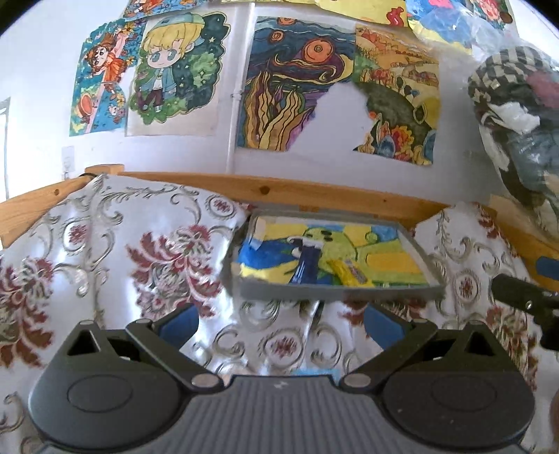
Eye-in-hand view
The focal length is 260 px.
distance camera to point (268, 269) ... 44.7 cm
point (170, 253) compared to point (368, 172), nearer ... point (170, 253)
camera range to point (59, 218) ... 31.6 cm
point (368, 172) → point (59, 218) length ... 69.3 cm
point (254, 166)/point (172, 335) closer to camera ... point (172, 335)
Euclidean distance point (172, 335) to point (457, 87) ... 87.0 cm
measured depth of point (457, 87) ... 52.9 cm
